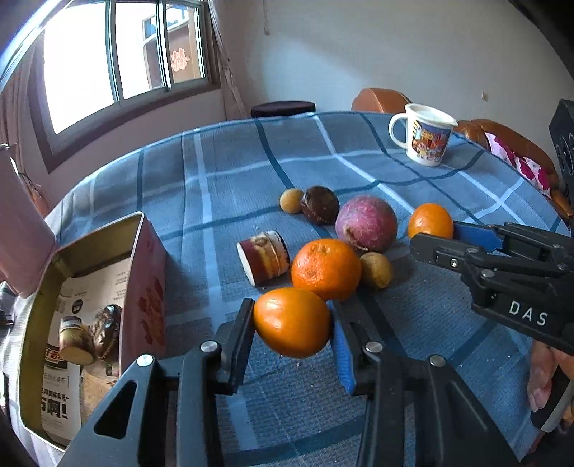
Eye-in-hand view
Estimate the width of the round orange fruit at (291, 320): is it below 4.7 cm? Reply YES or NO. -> YES
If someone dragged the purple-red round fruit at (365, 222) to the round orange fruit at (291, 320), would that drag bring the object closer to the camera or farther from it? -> closer
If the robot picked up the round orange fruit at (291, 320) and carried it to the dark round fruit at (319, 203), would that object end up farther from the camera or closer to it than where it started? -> farther
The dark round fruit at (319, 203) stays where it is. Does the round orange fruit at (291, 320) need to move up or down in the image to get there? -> up
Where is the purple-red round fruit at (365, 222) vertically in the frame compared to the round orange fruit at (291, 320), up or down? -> up
